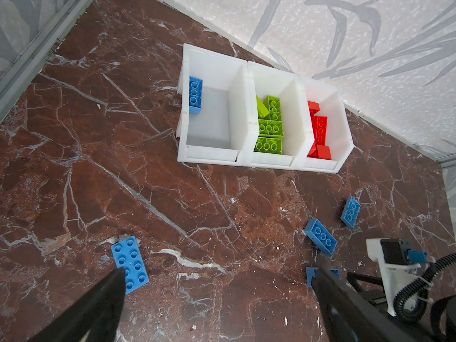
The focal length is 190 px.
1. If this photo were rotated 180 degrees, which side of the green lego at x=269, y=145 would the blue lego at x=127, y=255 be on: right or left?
right
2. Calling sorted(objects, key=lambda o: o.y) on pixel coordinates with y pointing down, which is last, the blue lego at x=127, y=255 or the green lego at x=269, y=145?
the blue lego
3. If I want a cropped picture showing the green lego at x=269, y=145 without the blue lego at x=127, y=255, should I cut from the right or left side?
left
